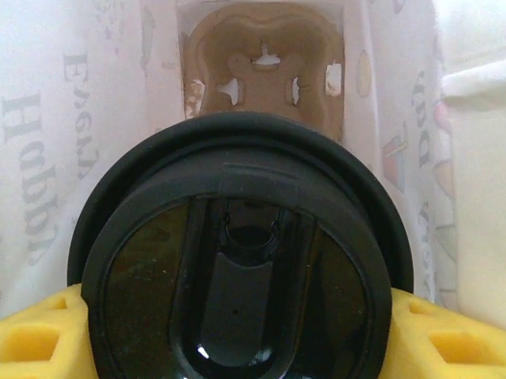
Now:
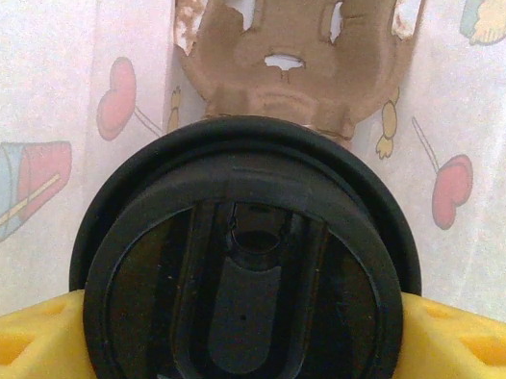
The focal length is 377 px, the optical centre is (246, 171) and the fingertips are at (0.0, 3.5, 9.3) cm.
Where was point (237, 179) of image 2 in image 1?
[229, 175]
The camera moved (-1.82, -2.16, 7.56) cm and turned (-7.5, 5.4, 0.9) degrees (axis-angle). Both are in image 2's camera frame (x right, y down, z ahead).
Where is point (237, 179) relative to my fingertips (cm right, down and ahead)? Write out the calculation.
In image 1: (229, 175)
Lens distortion: small
With the camera's turn undone = (229, 175) rotated by (7.5, -5.4, -0.9) degrees = (193, 126)
Shift in y = 126 - 179 = -53 px
Pixels from centre = 126 - 171 = -45 px
Depth = (focal length · move down - pixels from centre · move ahead) / shift = (377 · (-2.16) - (-45) · 7.56) / (-53) = (-814.32 - (-340.2)) / (-53) = -474.12 / (-53) = 8.9 cm
Right of the camera = (x - centre x) · depth / focal length = (237 - 246) · 8.9 / 377 = -0.2 cm
Down from the camera = (y - centre y) · depth / focal length = (179 - 171) · 8.9 / 377 = 0.2 cm
Offset = (right, down, depth) - fingertips = (-0.2, 0.2, 8.9) - (0.0, 3.5, 9.3) = (-0.2, -3.3, -0.4) cm
Is that point where the fingertips would close? no
